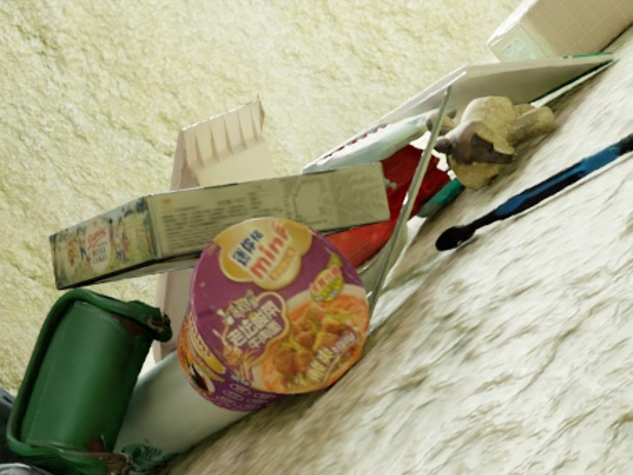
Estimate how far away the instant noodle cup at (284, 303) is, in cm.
79.5
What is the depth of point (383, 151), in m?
1.03
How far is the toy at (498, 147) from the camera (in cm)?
103.5
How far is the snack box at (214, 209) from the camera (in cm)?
88.8
